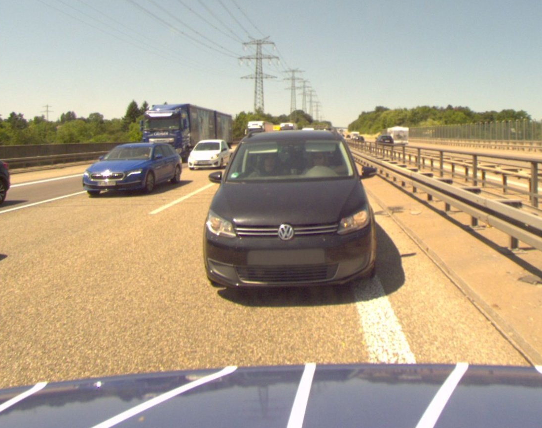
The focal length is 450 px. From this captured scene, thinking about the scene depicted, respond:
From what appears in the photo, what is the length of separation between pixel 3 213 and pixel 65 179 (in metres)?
9.72

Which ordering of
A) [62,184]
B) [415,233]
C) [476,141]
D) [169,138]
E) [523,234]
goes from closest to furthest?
[523,234] < [415,233] < [62,184] < [169,138] < [476,141]

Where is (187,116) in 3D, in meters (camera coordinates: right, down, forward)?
(-5.41, -6.51, 29.65)

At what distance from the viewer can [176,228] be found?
8788 mm

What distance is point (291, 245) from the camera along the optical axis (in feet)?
13.3

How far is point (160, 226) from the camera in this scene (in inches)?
359

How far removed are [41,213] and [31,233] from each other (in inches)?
104

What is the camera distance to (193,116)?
1215 inches

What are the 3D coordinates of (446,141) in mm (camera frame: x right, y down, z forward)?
(30678, -12588, 74796)

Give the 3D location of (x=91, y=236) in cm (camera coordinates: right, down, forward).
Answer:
(-310, 34, 840)

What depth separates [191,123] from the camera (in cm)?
3044

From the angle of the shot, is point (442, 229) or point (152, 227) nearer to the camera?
point (442, 229)

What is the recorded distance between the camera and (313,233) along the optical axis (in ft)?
13.2

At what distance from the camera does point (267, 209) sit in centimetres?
449

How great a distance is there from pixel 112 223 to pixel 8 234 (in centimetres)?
178

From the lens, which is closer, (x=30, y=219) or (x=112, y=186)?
(x=30, y=219)

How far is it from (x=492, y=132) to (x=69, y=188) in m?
56.2

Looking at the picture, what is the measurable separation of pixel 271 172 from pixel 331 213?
6.30ft

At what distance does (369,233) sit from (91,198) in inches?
422

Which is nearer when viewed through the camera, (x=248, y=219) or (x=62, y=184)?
(x=248, y=219)

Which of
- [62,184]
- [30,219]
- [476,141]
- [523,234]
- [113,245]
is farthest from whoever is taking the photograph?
[476,141]

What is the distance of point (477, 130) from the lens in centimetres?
6347

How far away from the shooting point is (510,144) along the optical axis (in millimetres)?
49311
